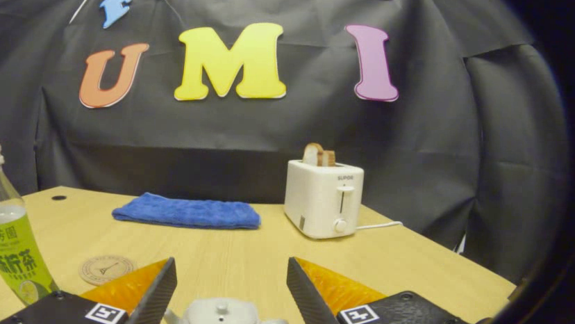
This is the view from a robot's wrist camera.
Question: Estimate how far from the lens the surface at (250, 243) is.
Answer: 39.8 centimeters.

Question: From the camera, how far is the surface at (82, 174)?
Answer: 56.4 centimeters.

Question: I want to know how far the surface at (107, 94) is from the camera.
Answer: 56.0 centimeters.

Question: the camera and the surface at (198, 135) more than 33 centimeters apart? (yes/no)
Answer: Yes.

